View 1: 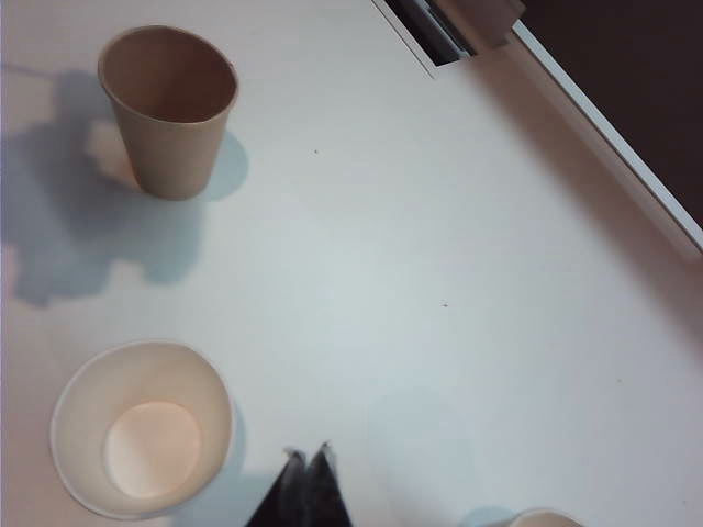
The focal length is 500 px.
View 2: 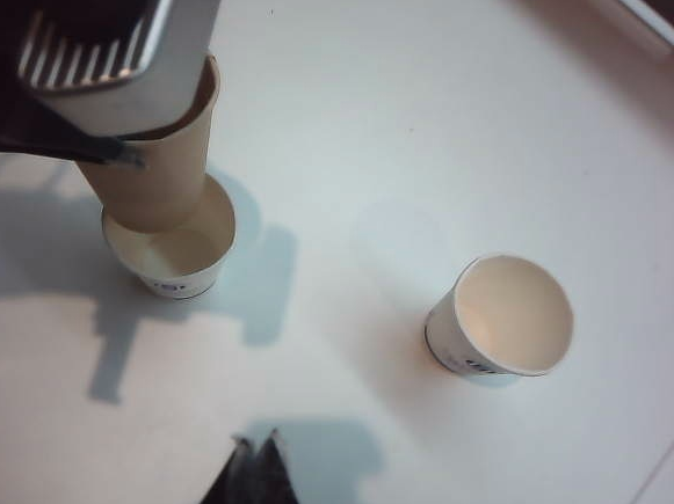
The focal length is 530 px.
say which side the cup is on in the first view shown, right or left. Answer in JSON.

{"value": "left"}

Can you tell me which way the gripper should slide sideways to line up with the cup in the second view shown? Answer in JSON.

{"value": "right"}

